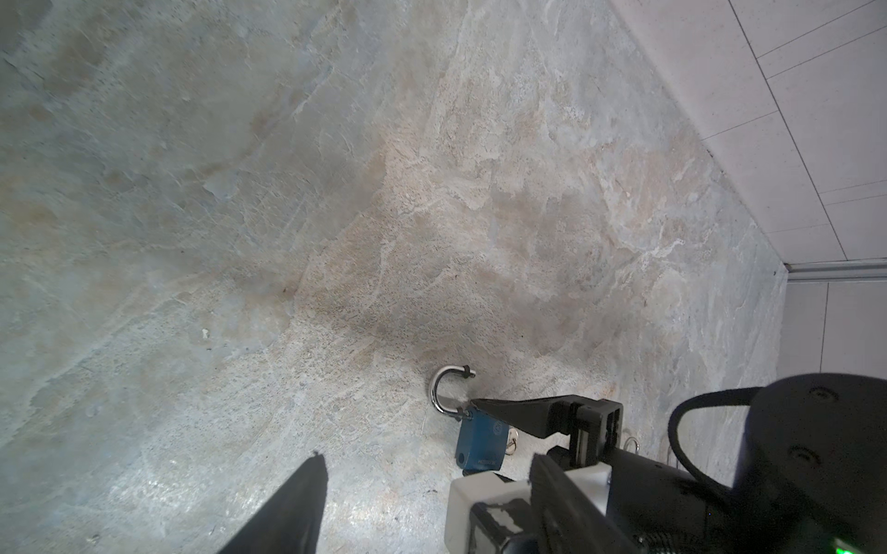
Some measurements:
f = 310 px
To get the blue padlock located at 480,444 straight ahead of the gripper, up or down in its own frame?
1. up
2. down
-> 2
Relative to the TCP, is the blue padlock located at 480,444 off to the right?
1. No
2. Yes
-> 2
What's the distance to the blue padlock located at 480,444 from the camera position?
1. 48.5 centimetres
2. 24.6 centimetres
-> 2
